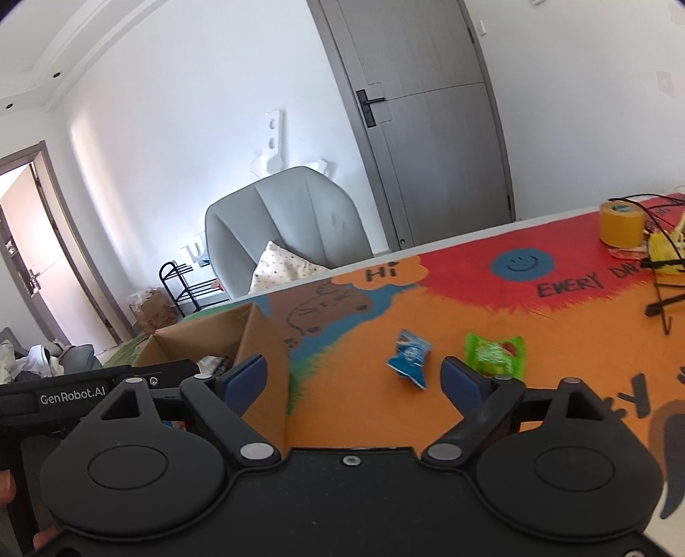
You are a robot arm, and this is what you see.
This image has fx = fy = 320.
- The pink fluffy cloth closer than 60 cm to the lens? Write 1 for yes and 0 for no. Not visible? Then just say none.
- none
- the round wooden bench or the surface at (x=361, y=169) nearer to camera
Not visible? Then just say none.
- none
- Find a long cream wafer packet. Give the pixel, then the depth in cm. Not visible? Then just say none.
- none
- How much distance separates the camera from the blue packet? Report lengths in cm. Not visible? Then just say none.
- 29.1 cm.
